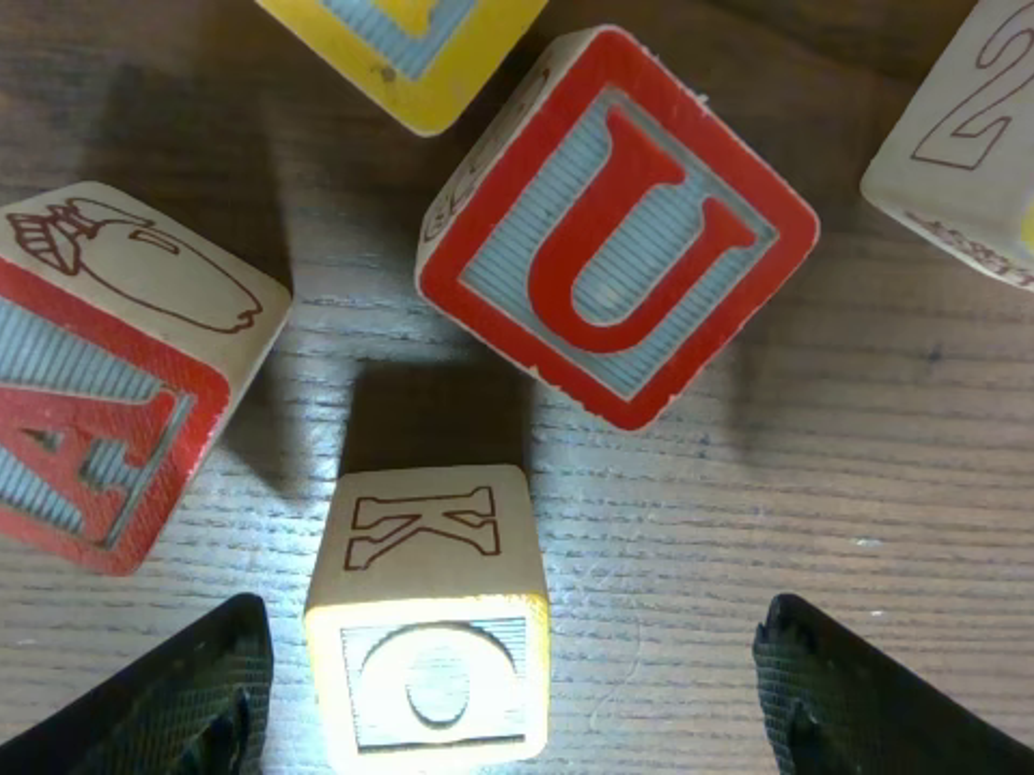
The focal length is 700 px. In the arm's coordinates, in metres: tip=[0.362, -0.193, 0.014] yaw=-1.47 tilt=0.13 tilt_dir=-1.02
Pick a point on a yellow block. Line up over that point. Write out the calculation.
Yellow block: pixel (421, 50)
Where the gripper would land: (502, 635)
Gap right in the image ~ -0.009 m
Gap up in the image ~ 0.071 m
Image right, in the arm's axes = (cos(yaw), sin(yaw)) = (cos(-1.47), sin(-1.47)) = (0.101, -0.995)
Image up, in the arm's axes = (-sin(yaw), cos(yaw)) = (0.995, 0.101)
Move = gap right * image right + gap up * image up = -0.009 * (0.101, -0.995) + 0.071 * (0.995, 0.101) = (0.070, 0.016) m
New position = tip + move = (0.362, -0.193) + (0.070, 0.016) = (0.432, -0.177) m
Length of the move = sqrt(0.070**2 + 0.016**2) = 0.072 m
Lined up to begin with (within 0.02 m)? 0.072 >= 0.02, so no
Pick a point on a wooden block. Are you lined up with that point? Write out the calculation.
Wooden block: pixel (425, 623)
Where the gripper would land: (502, 635)
Gap right in the image ~ -0.010 m
Gap up in the image ~ 0.008 m
Image right, in the arm's axes = (cos(yaw), sin(yaw)) = (cos(-1.47), sin(-1.47)) = (0.101, -0.995)
Image up, in the arm's axes = (-sin(yaw), cos(yaw)) = (0.995, 0.101)
Move = gap right * image right + gap up * image up = -0.010 * (0.101, -0.995) + 0.008 * (0.995, 0.101) = (0.007, 0.011) m
New position = tip + move = (0.362, -0.193) + (0.007, 0.011) = (0.369, -0.182) m
Length of the move = sqrt(0.007**2 + 0.011**2) = 0.013 m
Lined up (within 0.02 m)? 0.013 < 0.02, so yes
